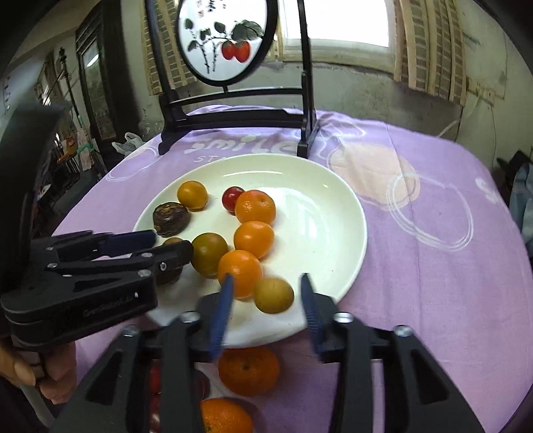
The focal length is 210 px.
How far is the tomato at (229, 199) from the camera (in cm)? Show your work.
True span ≈ 2.8 cm
Edge pixels: (225, 208), (236, 186)
Apparent span = sqrt((236 - 225)^2 + (208 - 186)^2) = 25 px
Distance = focal length * true span / apparent span = 210 * 2.8 / 25 = 23.5 cm
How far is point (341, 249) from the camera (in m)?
0.18
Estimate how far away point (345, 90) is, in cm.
73.8
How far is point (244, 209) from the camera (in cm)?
20.7
